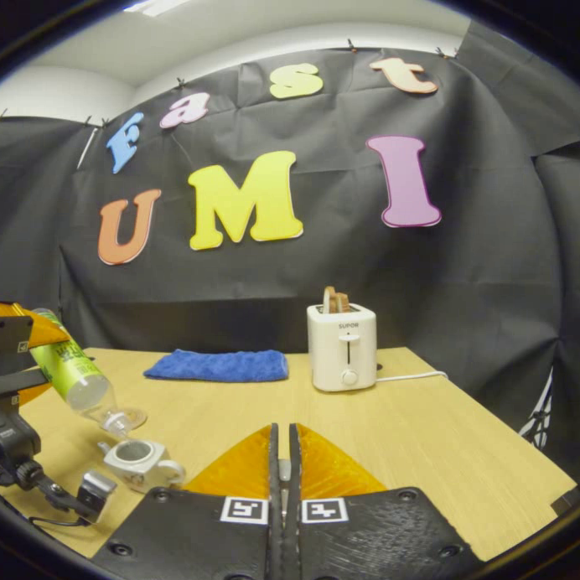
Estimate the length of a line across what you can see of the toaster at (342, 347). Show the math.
Real size ≈ 12.8 cm
Edge pixels: (309, 349), (377, 346)
Size in the image = sqrt((377 - 309)^2 + (349 - 346)^2) = 68 px
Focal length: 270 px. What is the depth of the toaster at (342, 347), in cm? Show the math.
Depth = focal length * real size / size in the image = 270 * 12.8 / 68 = 50.8 cm
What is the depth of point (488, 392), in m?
0.565
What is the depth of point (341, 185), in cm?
64.5
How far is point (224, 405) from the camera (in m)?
0.457
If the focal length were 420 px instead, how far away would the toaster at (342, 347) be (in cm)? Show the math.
Depth = focal length * real size / size in the image = 420 * 12.8 / 68 = 79.1 cm
